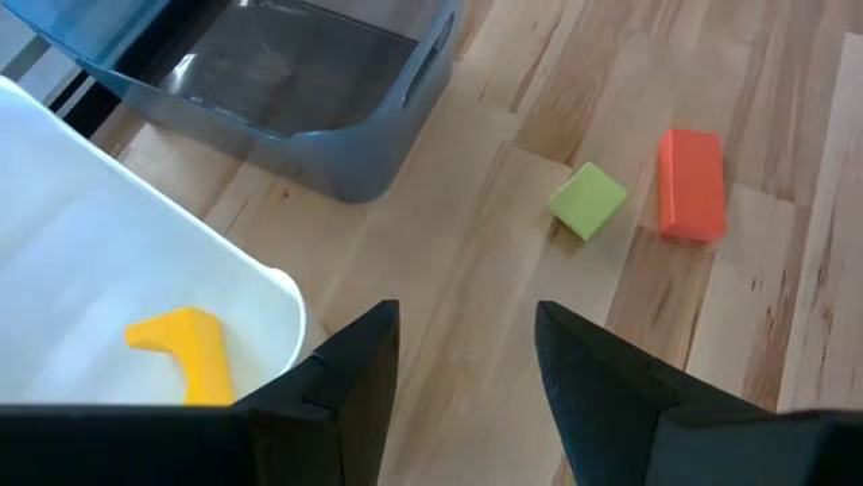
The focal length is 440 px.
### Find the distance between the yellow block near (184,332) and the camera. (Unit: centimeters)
Its depth is about 20.6 centimeters.

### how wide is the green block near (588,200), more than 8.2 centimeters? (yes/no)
no

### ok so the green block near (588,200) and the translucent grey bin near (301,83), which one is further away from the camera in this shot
The translucent grey bin is farther.

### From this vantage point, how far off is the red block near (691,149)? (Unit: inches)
Estimated at 9.6 inches.

